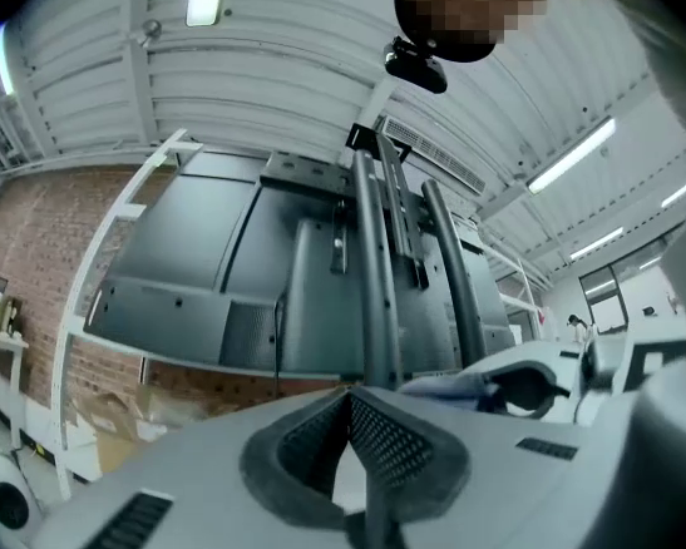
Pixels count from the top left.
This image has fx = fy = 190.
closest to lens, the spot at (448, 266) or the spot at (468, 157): The spot at (448, 266).
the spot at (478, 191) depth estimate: 1.61 m.
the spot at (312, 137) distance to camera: 1.54 m.
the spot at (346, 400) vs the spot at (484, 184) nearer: The spot at (346, 400).
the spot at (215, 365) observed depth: 0.21 m.
